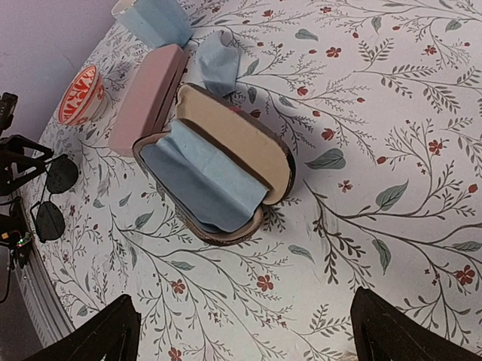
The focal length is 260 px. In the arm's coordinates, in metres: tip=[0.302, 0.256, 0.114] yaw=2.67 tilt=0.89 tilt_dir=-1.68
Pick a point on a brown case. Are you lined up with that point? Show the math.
Brown case: at (248, 142)
Spot straight below the gripper: (301, 290)
Error right in the picture ≈ -0.027 m
Error up in the picture ≈ 0.120 m
Picture right, in the arm's axes = (cos(yaw), sin(yaw)) = (cos(2.67), sin(2.67)) = (-0.891, 0.454)
Picture up, in the arm's axes = (-sin(yaw), cos(yaw)) = (-0.454, -0.891)
Move = error right · picture right + error up · picture up = -0.027 · (-0.891, 0.454) + 0.120 · (-0.454, -0.891) = (-0.030, -0.119) m
Goal = tip + move = (0.302, 0.256) + (-0.030, -0.119) = (0.272, 0.137) m
Length of the move = √((-0.030)² + (-0.119)²) = 0.123 m
Lined up (within 0.02 m)? 0.123 ≥ 0.02, so no
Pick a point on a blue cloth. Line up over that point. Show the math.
Blue cloth: at (212, 186)
Spot straight below the gripper: (301, 290)
Error right in the picture ≈ -0.071 m
Error up in the picture ≈ 0.094 m
Picture right, in the arm's axes = (cos(yaw), sin(yaw)) = (cos(2.67), sin(2.67)) = (-0.891, 0.454)
Picture up, in the arm's axes = (-sin(yaw), cos(yaw)) = (-0.454, -0.891)
Move = error right · picture right + error up · picture up = -0.071 · (-0.891, 0.454) + 0.094 · (-0.454, -0.891) = (0.021, -0.116) m
Goal = tip + move = (0.302, 0.256) + (0.021, -0.116) = (0.323, 0.140) m
Length of the move = √(0.021² + (-0.116)²) = 0.118 m
Lined up before the move (within 0.02 m)? 0.118 ≥ 0.02, so no
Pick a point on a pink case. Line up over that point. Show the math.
Pink case: at (147, 101)
Spot straight below the gripper: (301, 290)
Error right in the picture ≈ -0.156 m
Error up in the picture ≈ 0.211 m
Picture right, in the arm's axes = (cos(yaw), sin(yaw)) = (cos(2.67), sin(2.67)) = (-0.891, 0.454)
Picture up, in the arm's axes = (-sin(yaw), cos(yaw)) = (-0.454, -0.891)
Move = error right · picture right + error up · picture up = -0.156 · (-0.891, 0.454) + 0.211 · (-0.454, -0.891) = (0.043, -0.259) m
Goal = tip + move = (0.302, 0.256) + (0.043, -0.259) = (0.345, -0.003) m
Length of the move = √(0.043² + (-0.259)²) = 0.263 m
Lined up before the move (within 0.02 m)? 0.263 ≥ 0.02, so no
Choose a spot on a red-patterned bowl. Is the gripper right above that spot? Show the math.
Red-patterned bowl: at (83, 103)
Spot straight below the gripper: (301, 290)
Error right in the picture ≈ -0.281 m
Error up in the picture ≈ 0.245 m
Picture right, in the arm's axes = (cos(yaw), sin(yaw)) = (cos(2.67), sin(2.67)) = (-0.891, 0.454)
Picture up, in the arm's axes = (-sin(yaw), cos(yaw)) = (-0.454, -0.891)
Move = error right · picture right + error up · picture up = -0.281 · (-0.891, 0.454) + 0.245 · (-0.454, -0.891) = (0.139, -0.346) m
Goal = tip + move = (0.302, 0.256) + (0.139, -0.346) = (0.441, -0.090) m
Length of the move = √(0.139² + (-0.346)²) = 0.373 m
Lined up (within 0.02 m)? 0.373 ≥ 0.02, so no
